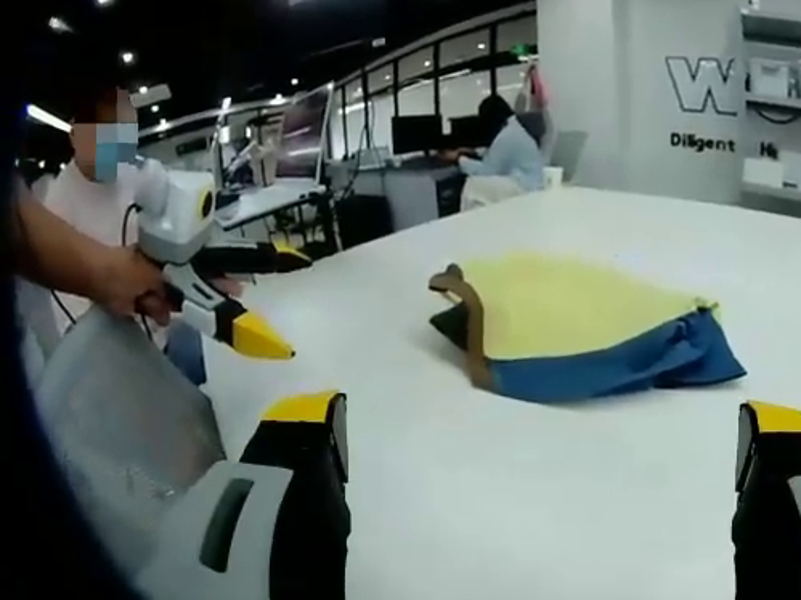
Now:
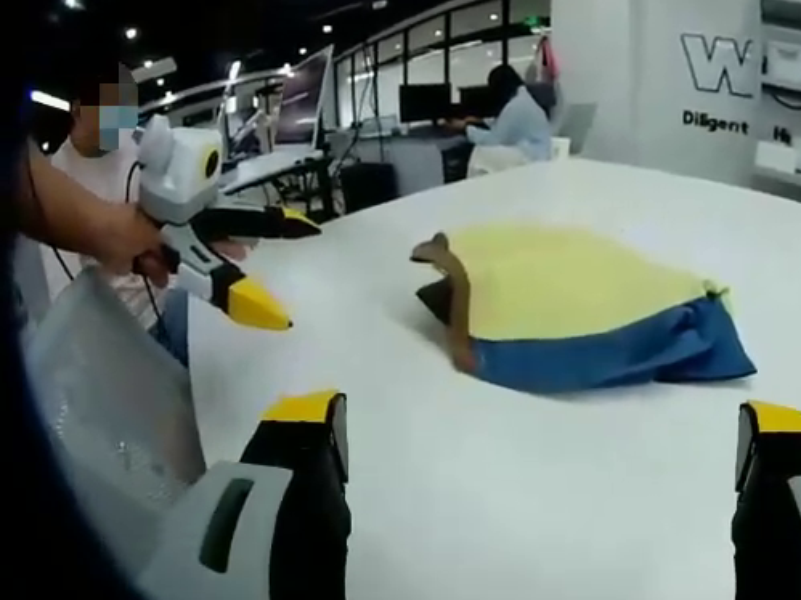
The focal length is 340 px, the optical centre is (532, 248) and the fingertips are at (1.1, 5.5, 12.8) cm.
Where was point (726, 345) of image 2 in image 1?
[717, 352]
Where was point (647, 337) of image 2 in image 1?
[646, 349]
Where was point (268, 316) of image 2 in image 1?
[273, 347]
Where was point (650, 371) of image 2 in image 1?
[650, 378]
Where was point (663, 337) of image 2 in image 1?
[660, 348]
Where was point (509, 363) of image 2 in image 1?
[520, 378]
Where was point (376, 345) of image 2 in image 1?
[395, 368]
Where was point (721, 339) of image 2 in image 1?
[713, 347]
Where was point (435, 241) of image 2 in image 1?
[449, 272]
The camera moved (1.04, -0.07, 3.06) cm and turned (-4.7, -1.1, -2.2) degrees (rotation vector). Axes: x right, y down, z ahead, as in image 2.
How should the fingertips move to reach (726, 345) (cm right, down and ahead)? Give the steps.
Same point in image 1: (717, 352)
Lens distortion: too large to triangulate
Depth ≈ 25.6 cm
Right of the camera ≈ 17.1 cm
Down from the camera ≈ 8.6 cm
Offset = (right, down, depth) - fingertips = (17.1, 8.6, 25.6) - (1.1, 5.5, 12.8) = (16.0, 3.1, 12.8) cm
Would closing now pinch that exact spot? no
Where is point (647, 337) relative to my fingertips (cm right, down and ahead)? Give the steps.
Same point in image 1: (646, 349)
Lens distortion: too large to triangulate
Depth ≈ 26.6 cm
Right of the camera ≈ 9.6 cm
Down from the camera ≈ 7.5 cm
Offset = (right, down, depth) - fingertips = (9.6, 7.5, 26.6) - (1.1, 5.5, 12.8) = (8.5, 2.0, 13.8) cm
Would closing now pinch that exact spot? no
